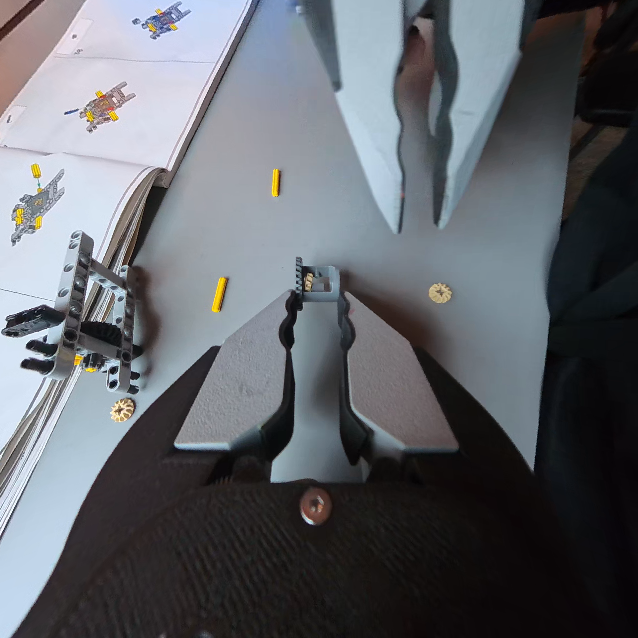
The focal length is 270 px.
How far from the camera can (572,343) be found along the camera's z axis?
134mm

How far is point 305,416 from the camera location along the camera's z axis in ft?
0.483

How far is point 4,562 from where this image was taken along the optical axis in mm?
136

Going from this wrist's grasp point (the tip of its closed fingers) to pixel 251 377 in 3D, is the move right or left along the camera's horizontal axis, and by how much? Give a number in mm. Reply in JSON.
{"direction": "left", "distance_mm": 20}

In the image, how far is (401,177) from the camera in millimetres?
117

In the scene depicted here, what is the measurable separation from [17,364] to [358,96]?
24.2 cm

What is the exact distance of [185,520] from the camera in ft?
0.156

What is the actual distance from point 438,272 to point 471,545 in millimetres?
148

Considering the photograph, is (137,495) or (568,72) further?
(568,72)

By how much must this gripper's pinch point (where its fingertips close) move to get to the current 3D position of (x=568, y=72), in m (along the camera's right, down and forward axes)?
(0.196, -0.179, 0.058)

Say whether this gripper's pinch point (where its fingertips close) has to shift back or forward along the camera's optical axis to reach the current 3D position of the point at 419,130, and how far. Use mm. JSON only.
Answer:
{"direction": "forward", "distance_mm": 53}

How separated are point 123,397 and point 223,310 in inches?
2.98

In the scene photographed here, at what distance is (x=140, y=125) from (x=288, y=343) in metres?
0.253

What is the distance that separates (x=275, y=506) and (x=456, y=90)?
0.482 ft

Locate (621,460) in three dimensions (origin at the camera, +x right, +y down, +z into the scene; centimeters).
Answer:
(12.7, 5.9, 11.3)

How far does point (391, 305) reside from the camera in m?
0.163

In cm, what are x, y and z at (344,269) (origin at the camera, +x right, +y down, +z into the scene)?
(1.7, -3.2, 17.4)

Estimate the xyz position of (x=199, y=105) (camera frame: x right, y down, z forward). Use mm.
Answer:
(-102, -182, 228)

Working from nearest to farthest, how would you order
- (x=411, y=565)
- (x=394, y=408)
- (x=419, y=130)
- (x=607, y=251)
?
(x=411, y=565)
(x=394, y=408)
(x=607, y=251)
(x=419, y=130)

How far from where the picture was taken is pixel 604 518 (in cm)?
11.4

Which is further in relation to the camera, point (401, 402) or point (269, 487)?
point (401, 402)

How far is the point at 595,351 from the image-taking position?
0.125m

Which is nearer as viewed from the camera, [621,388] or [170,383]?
[621,388]

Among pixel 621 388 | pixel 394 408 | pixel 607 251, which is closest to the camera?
pixel 394 408

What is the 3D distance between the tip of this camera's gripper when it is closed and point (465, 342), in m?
0.088

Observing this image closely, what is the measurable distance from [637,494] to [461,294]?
0.109 m

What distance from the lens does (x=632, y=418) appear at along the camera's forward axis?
0.111 meters
